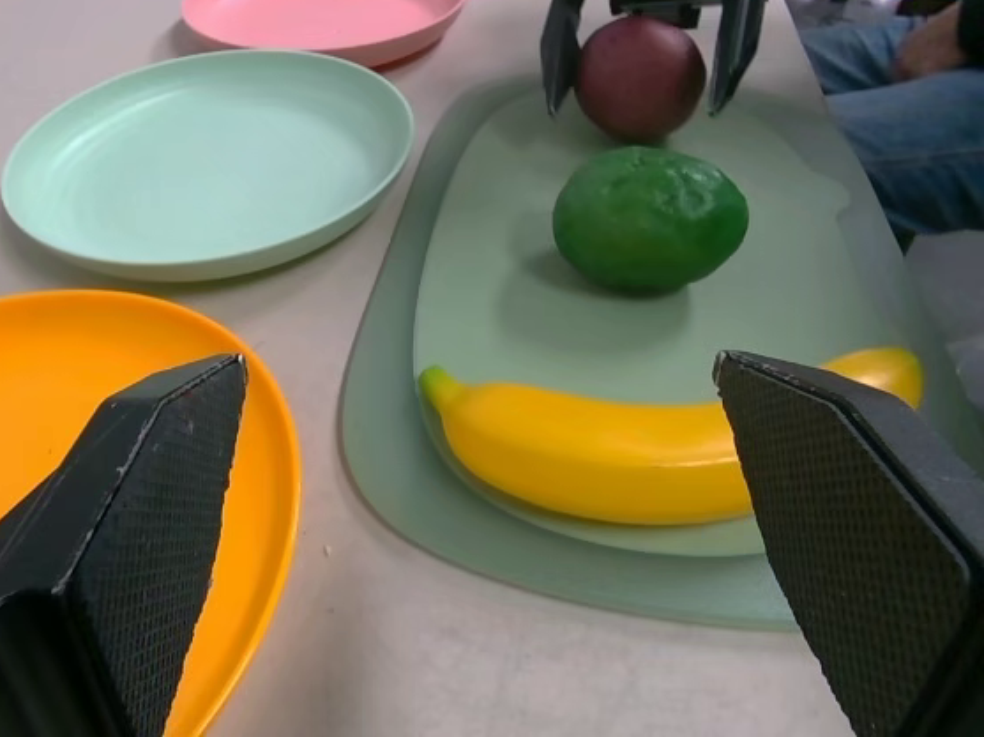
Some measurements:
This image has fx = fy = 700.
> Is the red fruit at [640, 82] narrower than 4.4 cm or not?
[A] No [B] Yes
[A]
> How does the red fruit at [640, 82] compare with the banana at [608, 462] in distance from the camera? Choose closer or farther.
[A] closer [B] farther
[B]
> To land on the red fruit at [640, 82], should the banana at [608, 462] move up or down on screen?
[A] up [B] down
[A]
